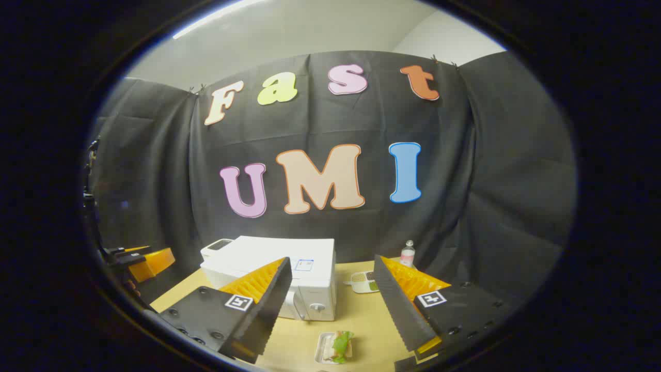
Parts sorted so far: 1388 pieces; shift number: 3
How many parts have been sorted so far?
1388 pieces
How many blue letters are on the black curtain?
One
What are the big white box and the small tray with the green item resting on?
They are both resting on the light wooden-looking table.
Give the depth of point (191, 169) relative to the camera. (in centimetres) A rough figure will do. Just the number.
70
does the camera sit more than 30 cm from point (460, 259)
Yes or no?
Yes
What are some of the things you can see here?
Colourful letters, black curtain, table, white box, small tray, bottle, gripper jaws
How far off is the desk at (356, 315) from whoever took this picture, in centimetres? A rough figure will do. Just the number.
40
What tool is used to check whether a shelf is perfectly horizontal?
A spirit level
